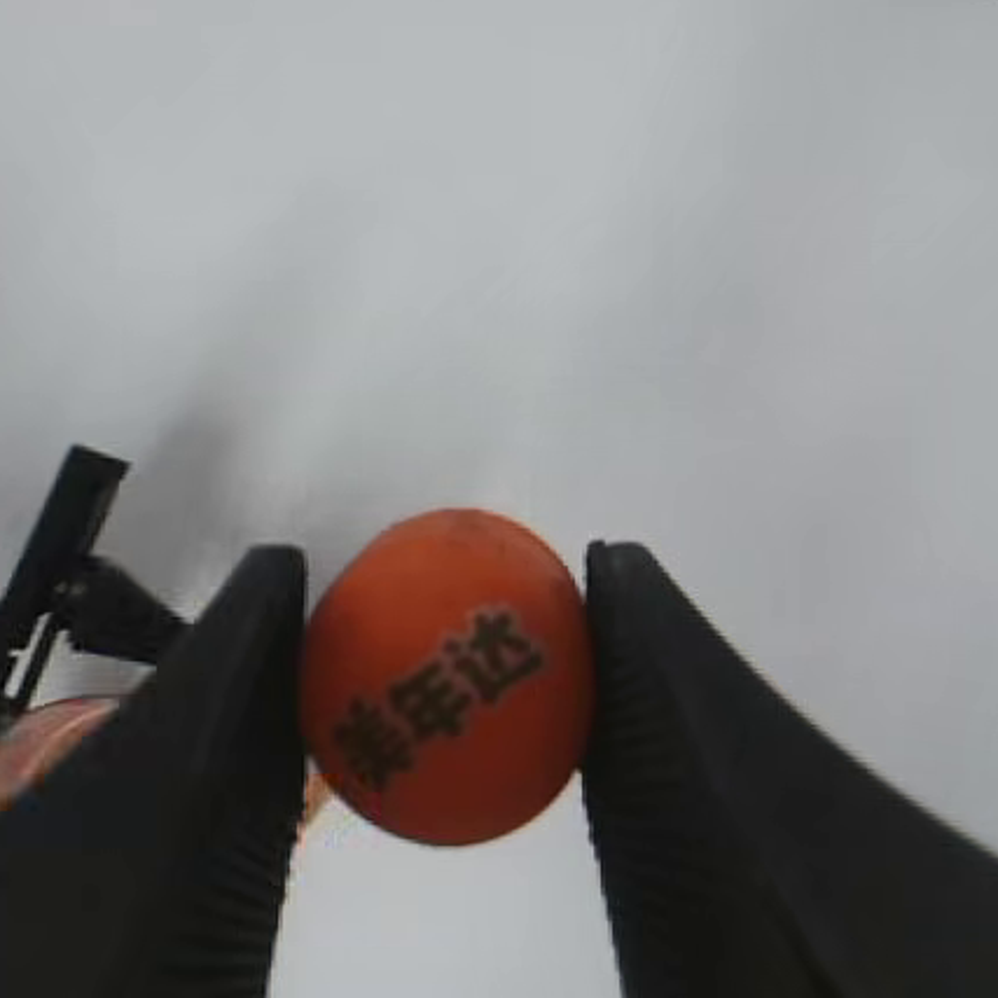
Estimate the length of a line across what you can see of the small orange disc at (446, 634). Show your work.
Real span ~ 3.1 cm
Edge pixels: (446, 510), (446, 842)
Apparent span = 842 - 510 = 332 px
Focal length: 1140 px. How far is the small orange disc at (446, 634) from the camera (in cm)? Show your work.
Depth = focal length * real span / apparent span = 1140 * 3.1 / 332 = 10.6 cm
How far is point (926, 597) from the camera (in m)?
0.411
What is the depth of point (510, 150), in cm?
45.2
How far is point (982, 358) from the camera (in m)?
0.423
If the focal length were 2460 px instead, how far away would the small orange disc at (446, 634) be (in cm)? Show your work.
Depth = focal length * real span / apparent span = 2460 * 3.1 / 332 = 23.0 cm
